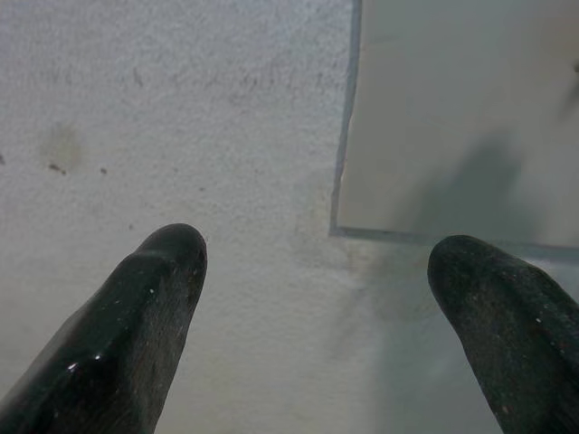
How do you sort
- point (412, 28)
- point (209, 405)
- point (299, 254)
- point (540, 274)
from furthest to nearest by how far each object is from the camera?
point (209, 405) → point (299, 254) → point (412, 28) → point (540, 274)

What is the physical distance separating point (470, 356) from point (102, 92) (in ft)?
0.583

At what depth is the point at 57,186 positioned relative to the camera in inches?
7.40

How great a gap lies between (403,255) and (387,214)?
0.025m

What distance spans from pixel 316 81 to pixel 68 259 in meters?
0.170

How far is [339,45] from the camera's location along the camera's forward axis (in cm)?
14.8

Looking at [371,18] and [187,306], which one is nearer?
[187,306]

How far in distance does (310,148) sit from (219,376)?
159 mm

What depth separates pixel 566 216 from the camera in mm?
164

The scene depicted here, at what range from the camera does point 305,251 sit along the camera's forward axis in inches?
7.40

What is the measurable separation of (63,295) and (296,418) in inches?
6.56

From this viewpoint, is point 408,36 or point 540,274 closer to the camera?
point 540,274

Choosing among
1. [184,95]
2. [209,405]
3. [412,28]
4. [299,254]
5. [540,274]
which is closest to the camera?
[540,274]

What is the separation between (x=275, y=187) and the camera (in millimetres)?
176

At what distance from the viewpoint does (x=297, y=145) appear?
16.6cm

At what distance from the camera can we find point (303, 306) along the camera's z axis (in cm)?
20.2

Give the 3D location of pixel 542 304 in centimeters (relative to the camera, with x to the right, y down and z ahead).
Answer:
(4.4, 1.6, 6.5)

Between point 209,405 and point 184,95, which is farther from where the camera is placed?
point 209,405

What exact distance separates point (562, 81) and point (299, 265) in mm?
139

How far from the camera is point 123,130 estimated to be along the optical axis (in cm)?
17.2

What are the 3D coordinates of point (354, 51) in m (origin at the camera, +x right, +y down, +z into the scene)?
(0.024, -0.066, 0.148)

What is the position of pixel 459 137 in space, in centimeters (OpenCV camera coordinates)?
(7.0, -3.3, 15.6)

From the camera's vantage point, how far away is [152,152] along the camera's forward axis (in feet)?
0.574
